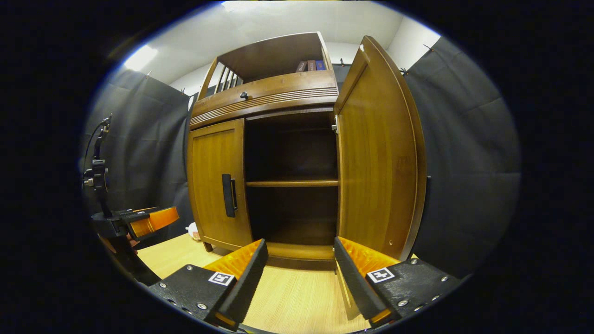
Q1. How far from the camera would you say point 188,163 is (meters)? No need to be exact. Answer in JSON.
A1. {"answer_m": 0.48}

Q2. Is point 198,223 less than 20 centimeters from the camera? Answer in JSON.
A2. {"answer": false}

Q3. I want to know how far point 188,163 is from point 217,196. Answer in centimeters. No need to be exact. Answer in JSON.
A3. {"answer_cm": 21}

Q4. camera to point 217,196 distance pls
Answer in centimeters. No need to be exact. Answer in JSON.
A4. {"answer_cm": 46}

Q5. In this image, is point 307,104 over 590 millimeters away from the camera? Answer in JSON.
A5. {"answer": false}

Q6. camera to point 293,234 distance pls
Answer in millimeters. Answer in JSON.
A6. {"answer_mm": 595}

